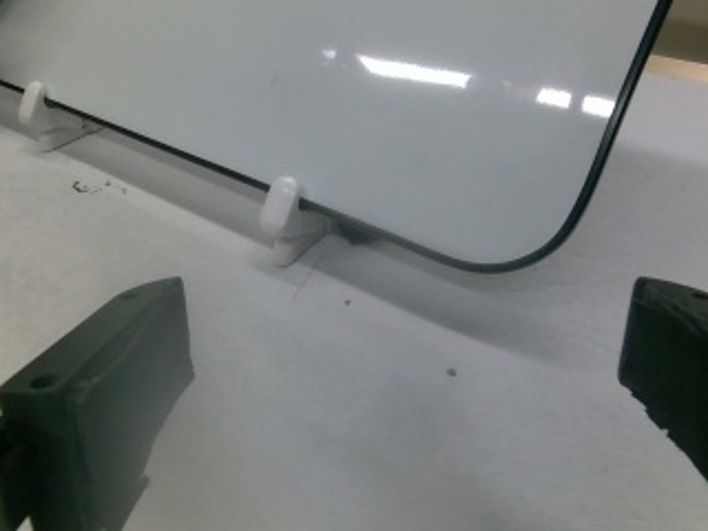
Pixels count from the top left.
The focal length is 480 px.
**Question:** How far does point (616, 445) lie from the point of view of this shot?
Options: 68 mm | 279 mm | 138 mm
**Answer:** 138 mm

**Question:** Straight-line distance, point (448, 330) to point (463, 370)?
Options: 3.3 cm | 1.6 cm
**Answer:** 1.6 cm

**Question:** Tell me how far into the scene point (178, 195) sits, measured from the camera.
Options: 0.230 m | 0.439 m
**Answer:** 0.230 m

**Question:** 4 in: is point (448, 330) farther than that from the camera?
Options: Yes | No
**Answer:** Yes

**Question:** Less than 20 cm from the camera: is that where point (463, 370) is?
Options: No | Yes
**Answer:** Yes

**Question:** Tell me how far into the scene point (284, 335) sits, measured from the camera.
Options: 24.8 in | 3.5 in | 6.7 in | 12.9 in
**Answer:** 6.7 in

